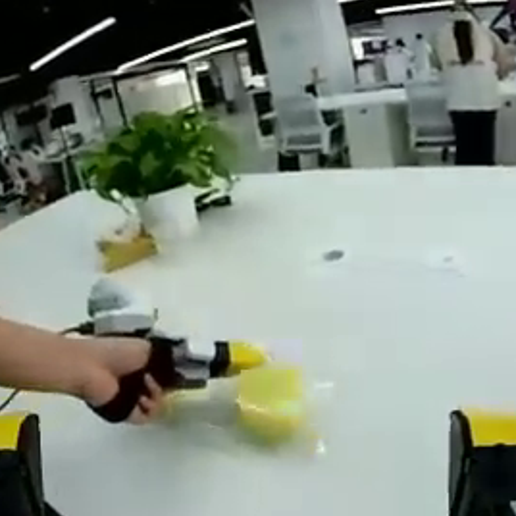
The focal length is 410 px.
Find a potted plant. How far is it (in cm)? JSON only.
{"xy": [160, 158], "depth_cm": 89.2}
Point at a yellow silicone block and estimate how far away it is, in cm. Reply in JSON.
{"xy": [268, 391], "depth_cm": 39.4}
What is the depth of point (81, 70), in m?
5.412
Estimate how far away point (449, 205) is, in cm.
81.7
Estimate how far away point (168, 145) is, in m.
0.894
